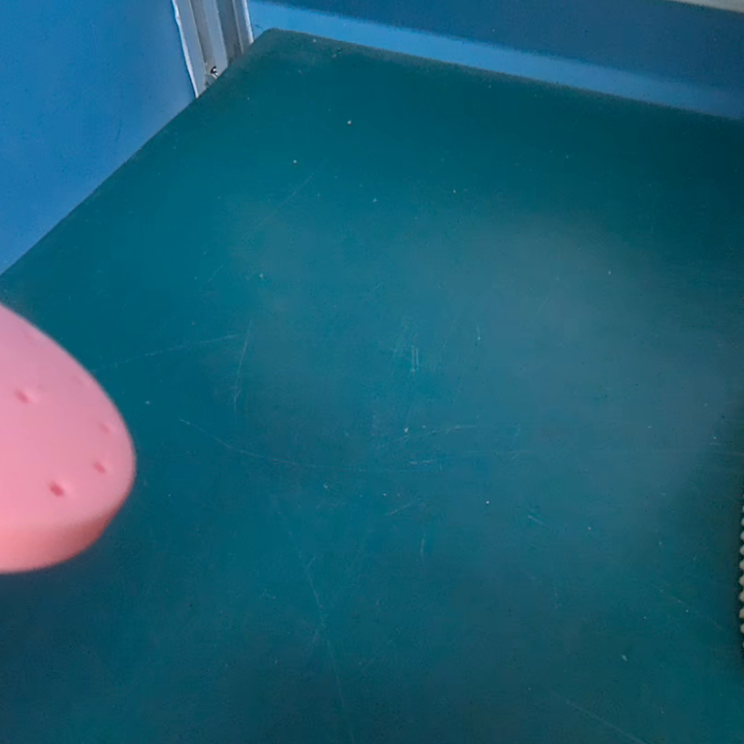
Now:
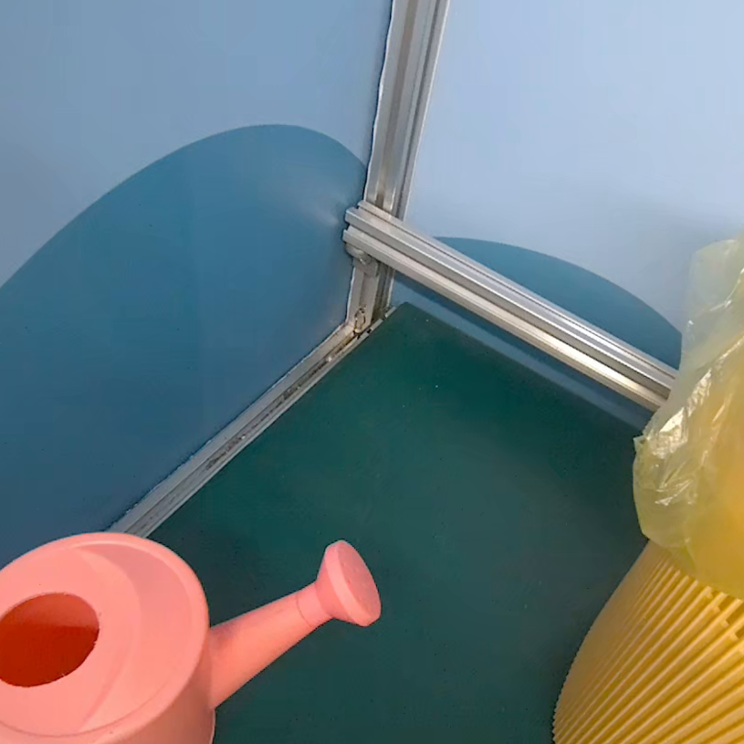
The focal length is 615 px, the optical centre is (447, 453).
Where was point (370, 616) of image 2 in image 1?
[40, 539]
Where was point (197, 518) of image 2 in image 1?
out of view
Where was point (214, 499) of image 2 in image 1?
out of view
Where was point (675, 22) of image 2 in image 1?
out of view
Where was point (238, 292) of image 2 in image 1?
out of view
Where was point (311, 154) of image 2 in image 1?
out of view
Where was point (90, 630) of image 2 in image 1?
out of view
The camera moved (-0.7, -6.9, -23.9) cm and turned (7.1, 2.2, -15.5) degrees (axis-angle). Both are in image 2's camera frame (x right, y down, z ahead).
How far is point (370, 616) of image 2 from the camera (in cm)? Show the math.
Match in image 1: (40, 539)
Lens distortion: small, but non-square pixels can throw off triangulation
Depth by eye ≈ 29.9 cm
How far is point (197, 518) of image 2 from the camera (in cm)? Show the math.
Match in image 1: out of view, so can't triangulate
Depth by eye ≈ 43.2 cm
